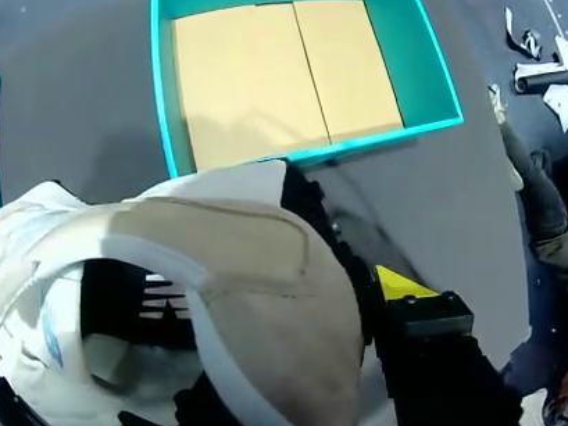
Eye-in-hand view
How far is the spot at (496, 75) from where the picture was taken in cm? Number only.
=> 144
So how far away from us is the spot at (146, 136) in this picture in cm? Number only.
=> 40
When you look at this picture and think about how far things are from the camera, which would you say is nearer, the spot at (477, 64) or the spot at (546, 11)?
=> spot at (477, 64)
Find the distance between the spot at (554, 33) and the camera. In cm, please. Number only.
=> 162
Which is closer to the camera if you compare the spot at (386, 86) and the spot at (542, 237)?
=> spot at (386, 86)
How far apart, point to point, are the spot at (146, 136) and the spot at (542, 237) in cm? Number only.
=> 213
Any idea how far the spot at (386, 86) is from the spot at (546, 11) in cm? Number only.
=> 336
